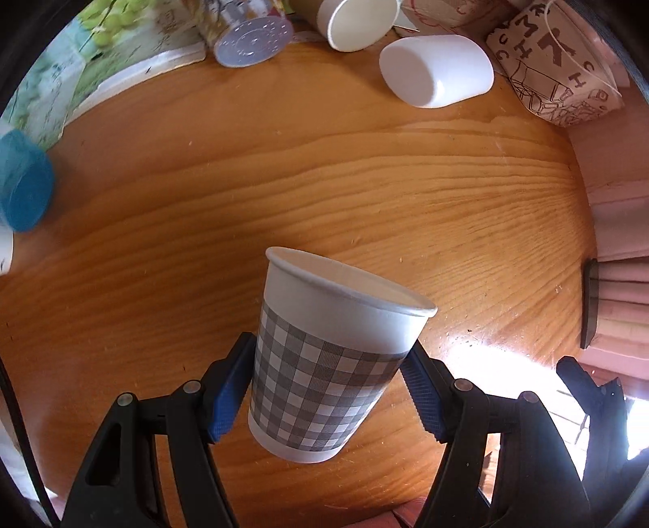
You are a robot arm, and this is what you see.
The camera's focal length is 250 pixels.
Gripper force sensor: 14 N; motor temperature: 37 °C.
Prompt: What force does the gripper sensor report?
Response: The gripper force sensor reports 14 N.

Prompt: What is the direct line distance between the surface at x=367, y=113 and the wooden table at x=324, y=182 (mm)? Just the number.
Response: 58

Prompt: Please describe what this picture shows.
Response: A black gripper with blue pads holds a checked paper cup over a wooden surface, with several other cups and containers lying around the edges.

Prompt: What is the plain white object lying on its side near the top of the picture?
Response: It appears to be a plain white cup.

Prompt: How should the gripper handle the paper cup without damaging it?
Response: Grip it gently to avoid crushing.

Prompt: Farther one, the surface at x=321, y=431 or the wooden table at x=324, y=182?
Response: wooden table at x=324, y=182

